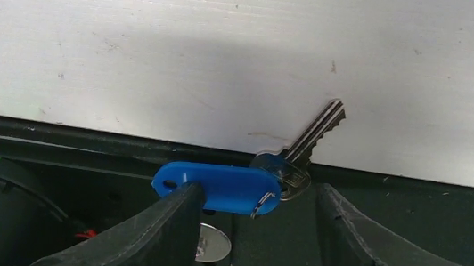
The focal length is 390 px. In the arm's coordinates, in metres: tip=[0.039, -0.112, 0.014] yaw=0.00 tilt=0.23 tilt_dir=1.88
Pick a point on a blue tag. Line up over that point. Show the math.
Blue tag: pixel (242, 188)
Spot straight below the gripper: (257, 185)
Error right in the picture ≈ -0.004 m
Error up in the picture ≈ 0.003 m
Picture right, in the arm's axes = (cos(yaw), sin(yaw)) = (cos(0.00), sin(0.00)) = (1.000, 0.000)
Picture up, in the arm's axes = (-sin(yaw), cos(yaw)) = (0.000, 1.000)
Move = error right * picture right + error up * picture up = -0.004 * (1.000, 0.000) + 0.003 * (0.000, 1.000) = (-0.004, 0.003) m
New position = tip + move = (0.039, -0.112) + (-0.004, 0.003) = (0.035, -0.109) m
Length of the move = sqrt((-0.004)^2 + 0.003^2) = 0.005 m
Lined up before the move (within 0.02 m)? 0.005 < 0.02, so yes
